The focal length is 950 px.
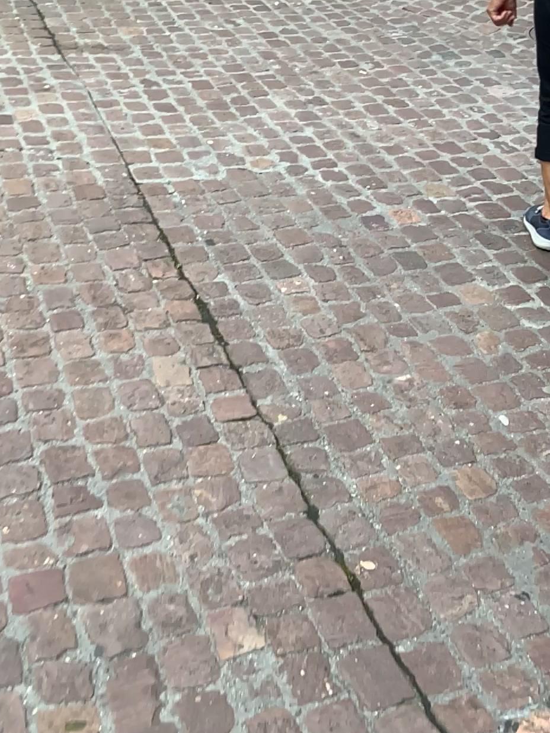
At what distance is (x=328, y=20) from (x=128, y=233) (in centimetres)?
222

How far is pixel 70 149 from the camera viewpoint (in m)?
3.18

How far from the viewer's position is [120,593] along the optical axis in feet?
5.82

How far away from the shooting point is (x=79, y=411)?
215 cm

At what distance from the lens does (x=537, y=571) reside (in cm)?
190

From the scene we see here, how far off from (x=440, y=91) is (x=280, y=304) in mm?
1739

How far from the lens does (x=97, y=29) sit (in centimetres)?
416

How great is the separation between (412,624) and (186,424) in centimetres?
68

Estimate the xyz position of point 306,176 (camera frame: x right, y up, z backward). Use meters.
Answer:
(0.11, 0.65, -3.19)

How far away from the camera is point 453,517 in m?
2.01

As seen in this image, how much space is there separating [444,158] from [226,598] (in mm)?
2084

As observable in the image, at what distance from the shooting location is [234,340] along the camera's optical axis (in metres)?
2.43

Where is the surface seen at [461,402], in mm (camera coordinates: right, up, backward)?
(452, -86, -2306)

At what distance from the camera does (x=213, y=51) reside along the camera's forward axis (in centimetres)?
405

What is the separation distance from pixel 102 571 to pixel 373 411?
764mm

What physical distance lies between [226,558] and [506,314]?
1171 mm

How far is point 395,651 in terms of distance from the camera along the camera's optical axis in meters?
1.73

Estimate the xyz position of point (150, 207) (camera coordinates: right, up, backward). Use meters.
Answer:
(-0.39, 0.50, -2.93)
